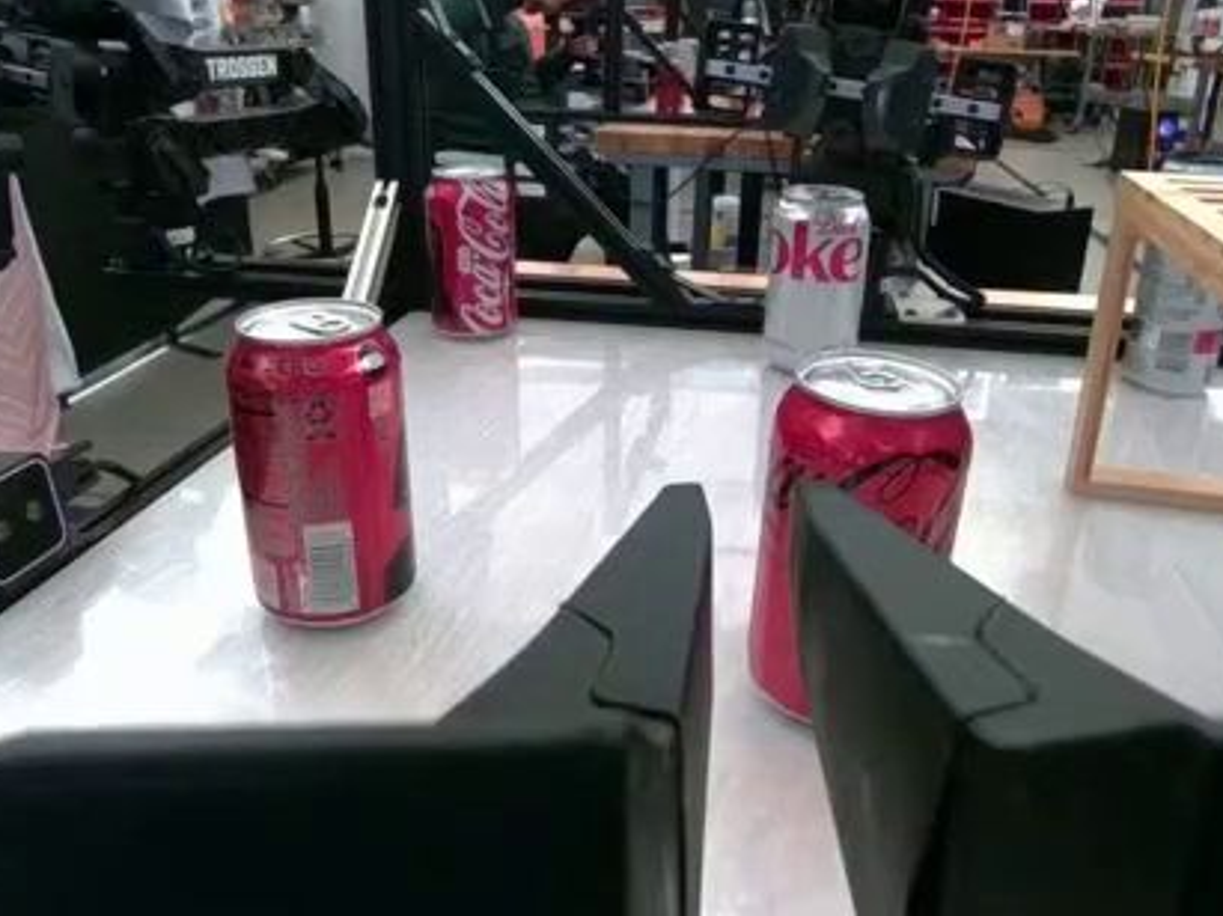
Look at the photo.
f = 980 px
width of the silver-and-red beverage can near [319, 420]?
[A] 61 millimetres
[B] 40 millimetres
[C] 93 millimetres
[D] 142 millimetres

[A]

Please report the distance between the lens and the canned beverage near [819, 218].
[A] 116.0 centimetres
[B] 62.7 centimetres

[B]

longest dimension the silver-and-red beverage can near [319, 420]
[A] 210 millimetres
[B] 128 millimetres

[B]

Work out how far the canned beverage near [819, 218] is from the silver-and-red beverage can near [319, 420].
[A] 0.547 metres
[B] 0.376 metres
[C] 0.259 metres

[B]

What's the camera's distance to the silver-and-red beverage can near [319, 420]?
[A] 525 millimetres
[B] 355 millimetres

[B]

